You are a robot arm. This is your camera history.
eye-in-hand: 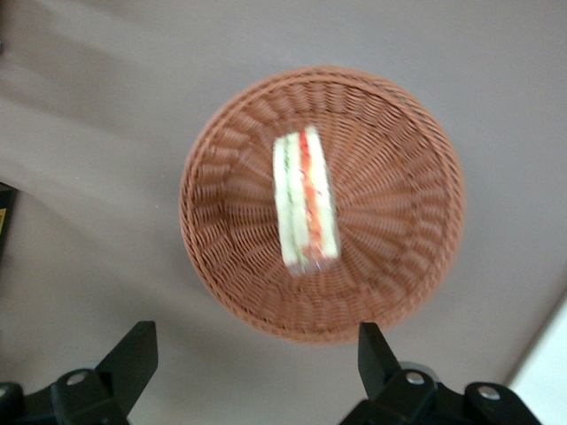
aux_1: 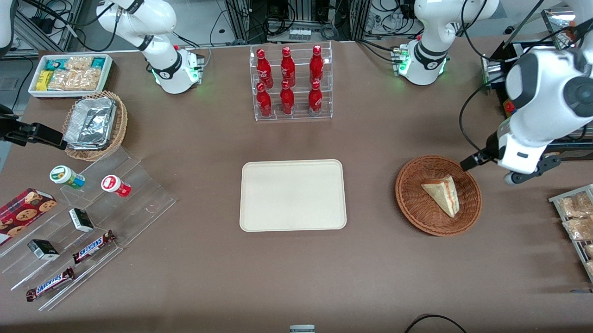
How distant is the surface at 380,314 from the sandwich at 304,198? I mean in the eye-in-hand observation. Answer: 6.6 inches
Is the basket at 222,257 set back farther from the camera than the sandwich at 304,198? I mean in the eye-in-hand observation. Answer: yes
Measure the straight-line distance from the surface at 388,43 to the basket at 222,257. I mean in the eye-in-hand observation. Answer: 11.7 inches
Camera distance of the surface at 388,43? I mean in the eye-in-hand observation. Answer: 14.5 inches
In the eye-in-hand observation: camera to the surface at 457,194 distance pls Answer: 13.3 inches
